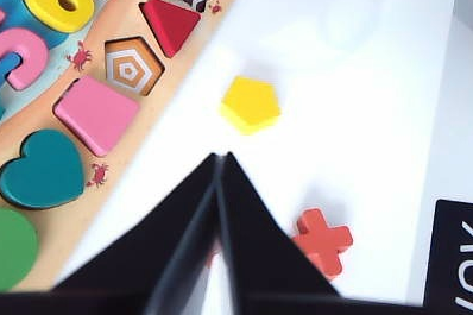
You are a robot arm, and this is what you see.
**left or right: which way must the red cross shift to be centred horizontally in the frame?**
Left

**For a robot that picked up the yellow pentagon, which way would it carry it to reach the red cross, left or right in the frame?**
Right

**What vertical direction in the picture is the yellow pentagon from the red cross, up or down?**
Up

